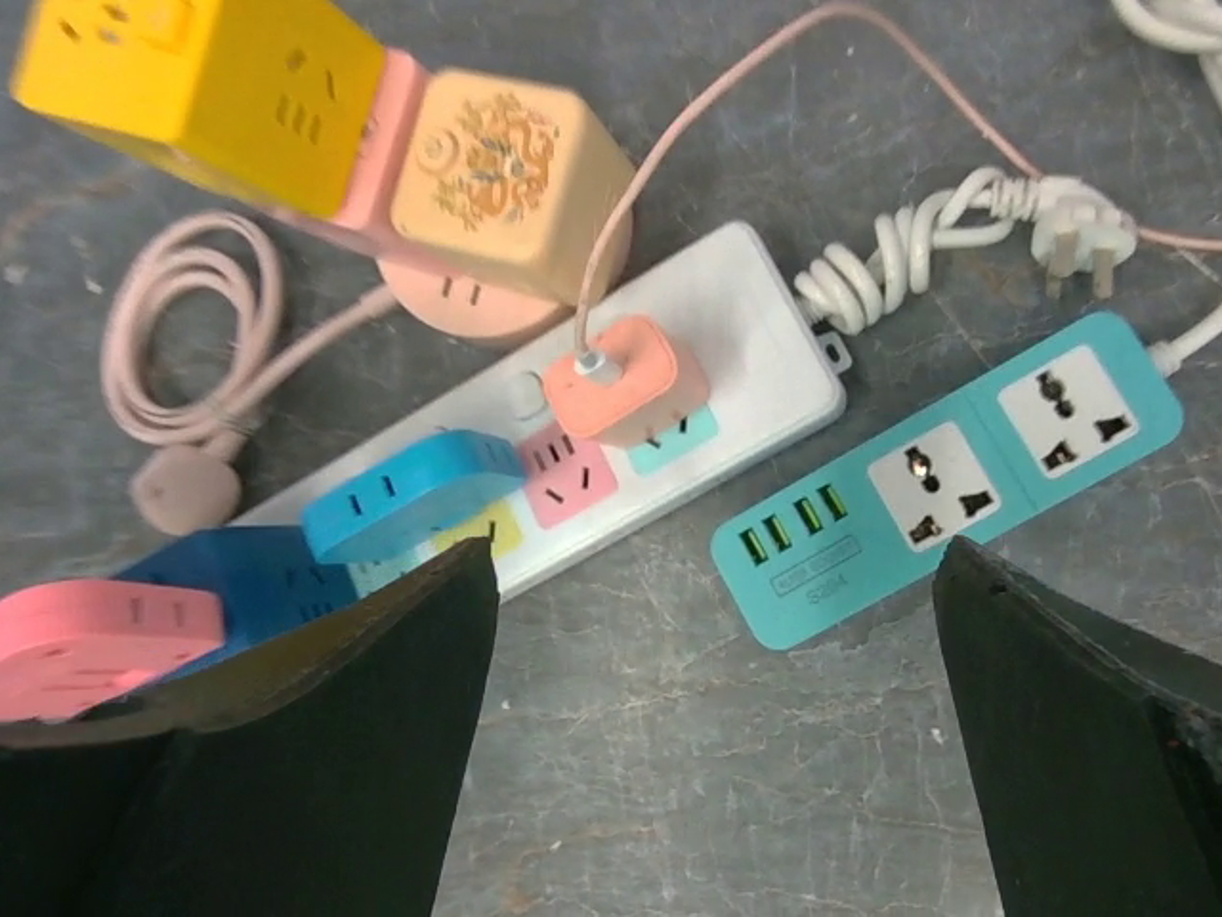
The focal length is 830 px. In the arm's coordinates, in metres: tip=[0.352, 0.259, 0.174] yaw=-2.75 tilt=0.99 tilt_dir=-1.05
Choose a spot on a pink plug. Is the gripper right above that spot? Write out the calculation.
Pink plug: at (71, 640)
Spot straight below the gripper: (797, 545)
Gap right in the picture ≈ -0.175 m
Gap up in the picture ≈ -0.024 m
Picture right, in the arm's axes = (cos(yaw), sin(yaw)) = (cos(-2.75), sin(-2.75)) = (-0.924, -0.382)
Picture up, in the arm's axes = (-sin(yaw), cos(yaw)) = (0.382, -0.924)
Move = gap right · picture right + gap up · picture up = -0.175 · (-0.924, -0.382) + (-0.024) · (0.382, -0.924) = (0.153, 0.089) m
Goal = tip + move = (0.352, 0.259) + (0.153, 0.089) = (0.505, 0.348) m
Distance to move = √(0.153² + 0.089²) = 0.177 m
Lined up (within 0.02 m)? 0.177 ≥ 0.02, so no
